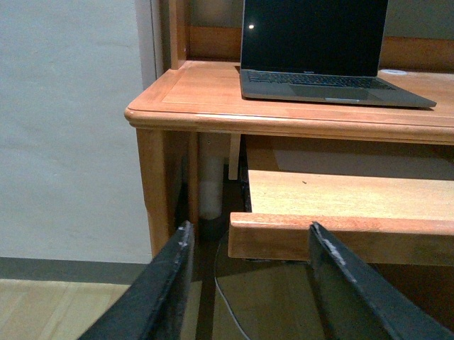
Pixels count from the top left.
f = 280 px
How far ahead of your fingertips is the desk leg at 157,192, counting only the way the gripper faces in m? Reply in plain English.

Only counting the approach direction, the desk leg at 157,192 is forward of the fingertip plane by 0.283 m.

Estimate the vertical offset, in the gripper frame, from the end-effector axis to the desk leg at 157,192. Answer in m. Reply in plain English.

The up/down move of the end effector in its own frame that lines it up with the desk leg at 157,192 is 0.171 m down.

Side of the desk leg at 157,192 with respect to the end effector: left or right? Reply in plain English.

To line up with the desk leg at 157,192, the gripper must shift left.

